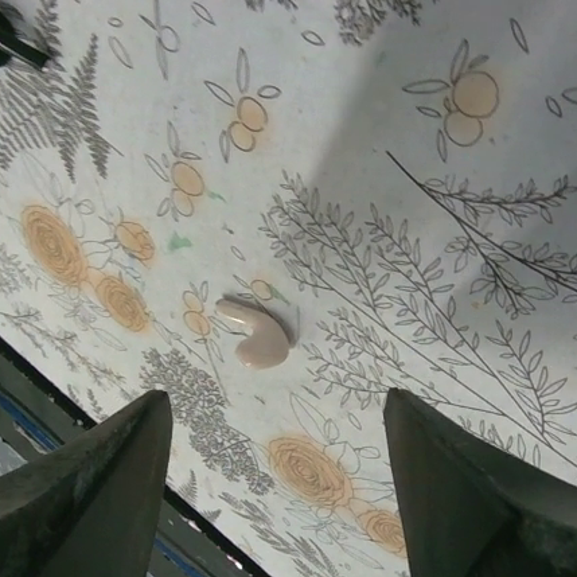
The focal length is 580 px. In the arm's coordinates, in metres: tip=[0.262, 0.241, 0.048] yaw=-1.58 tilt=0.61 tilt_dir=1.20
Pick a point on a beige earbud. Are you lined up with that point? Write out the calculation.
Beige earbud: at (261, 350)
Going straight down, the gripper lands at: (357, 313)
Error right in the picture ≈ -0.033 m
Error up in the picture ≈ -0.027 m
Picture right, in the arm's axes = (cos(yaw), sin(yaw)) = (cos(-1.58), sin(-1.58)) = (-0.009, -1.000)
Picture up, in the arm's axes = (-sin(yaw), cos(yaw)) = (1.000, -0.009)
Move = error right * picture right + error up * picture up = -0.033 * (-0.009, -1.000) + (-0.027) * (1.000, -0.009) = (-0.027, 0.033) m
Goal = tip + move = (0.262, 0.241) + (-0.027, 0.033) = (0.235, 0.274) m
Distance to move = sqrt((-0.027)^2 + 0.033^2) = 0.043 m
Lined up (within 0.02 m)? 0.043 >= 0.02, so no
